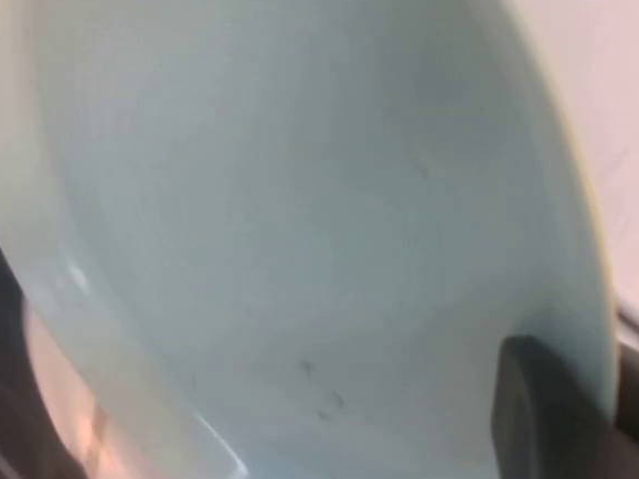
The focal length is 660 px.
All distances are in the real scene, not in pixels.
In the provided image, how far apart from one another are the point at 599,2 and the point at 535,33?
45mm

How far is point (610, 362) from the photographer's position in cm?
9.9

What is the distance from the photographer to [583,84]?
1.597ft

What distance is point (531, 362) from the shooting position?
10.3cm

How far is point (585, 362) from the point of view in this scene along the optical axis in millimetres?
101

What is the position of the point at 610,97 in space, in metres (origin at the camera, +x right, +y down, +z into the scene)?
(0.204, -0.100, 0.480)

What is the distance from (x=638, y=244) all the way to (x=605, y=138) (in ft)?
0.279

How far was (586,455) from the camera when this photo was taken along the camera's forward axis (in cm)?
7.6

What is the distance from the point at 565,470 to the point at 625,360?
0.034 meters

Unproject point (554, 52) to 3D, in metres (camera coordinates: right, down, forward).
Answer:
(0.168, -0.134, 0.488)

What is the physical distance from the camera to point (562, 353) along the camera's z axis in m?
0.105

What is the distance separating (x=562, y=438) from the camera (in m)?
0.080

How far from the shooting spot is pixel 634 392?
9.2 centimetres

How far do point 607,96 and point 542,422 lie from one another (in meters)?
0.449

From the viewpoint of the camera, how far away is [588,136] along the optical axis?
499 millimetres

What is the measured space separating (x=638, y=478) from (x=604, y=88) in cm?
46.2

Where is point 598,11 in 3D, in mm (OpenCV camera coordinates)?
(188, -154, 463)
